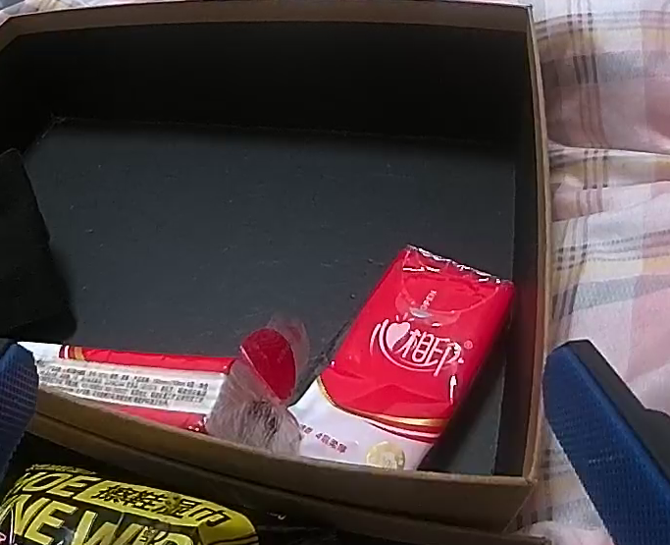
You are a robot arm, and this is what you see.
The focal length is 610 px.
Input: how far away is the spot at pixel (x=312, y=380) from the spot at pixel (x=524, y=308)
A. 38.2 cm
B. 13.9 cm
C. 8.4 cm
D. 23.0 cm
Output: C
Input: Is the spot at pixel (x=312, y=380) nearer the camera than the spot at pixel (x=524, y=308), or is it the reverse?
A. the spot at pixel (x=524, y=308)
B. the spot at pixel (x=312, y=380)
Output: A
Input: Estimate the distance from the camera to the spot at pixel (x=176, y=509).
A. 14.5 cm
B. 6.9 cm
Output: A
Input: Determine the distance from the spot at pixel (x=81, y=48) to the spot at pixel (x=272, y=344).
A. 15.4 cm
B. 24.4 cm
Output: B
Input: What depth does the camera see the spot at pixel (x=413, y=295) at?
A. 42.3 cm
B. 23.2 cm
C. 140.8 cm
D. 77.2 cm
Output: B
Input: How far is the spot at pixel (x=244, y=517) from me, looking through this camera?
A. 53.8 cm
B. 28.6 cm
C. 15.2 cm
D. 101.5 cm
Output: C
